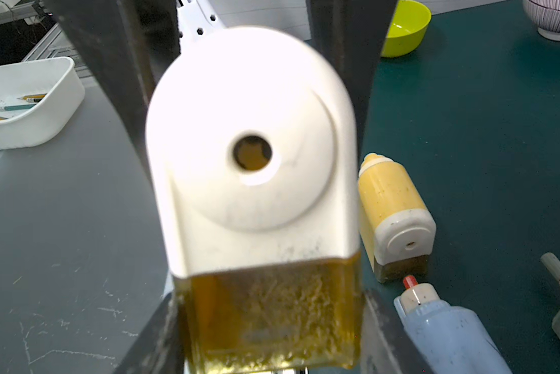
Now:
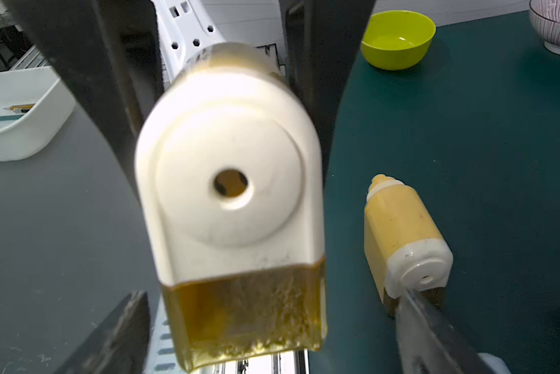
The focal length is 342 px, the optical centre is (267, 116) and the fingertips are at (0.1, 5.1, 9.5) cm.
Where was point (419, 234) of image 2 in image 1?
[404, 205]
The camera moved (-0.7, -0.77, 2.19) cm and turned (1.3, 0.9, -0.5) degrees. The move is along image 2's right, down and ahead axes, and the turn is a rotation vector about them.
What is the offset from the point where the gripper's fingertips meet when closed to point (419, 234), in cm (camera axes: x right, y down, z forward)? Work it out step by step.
In image 1: (404, 205)
Lens distortion: small
Without the rotation = (404, 205) rotated by (-1.3, -0.9, 0.5) degrees = (398, 214)
Disparity in x = 398 - 419 = -21 px
Pixels from centre = 398 - 267 = 131 px
Depth = (focal length · move right - pixels from centre · move ahead) / disparity = (342 · (-0.7) - 131 · 2.19) / (-21) = (-239.4 - 286.89) / (-21) = -526.29 / (-21) = 25.1 cm
Right of the camera ≈ 11.0 cm
Down from the camera ≈ 8.1 cm
Offset = (right, down, depth) - fingertips = (11.0, 8.1, 25.1) - (0.1, 5.1, 9.5) = (10.9, 3.0, 15.6) cm
Would the fingertips close on that exact spot? no
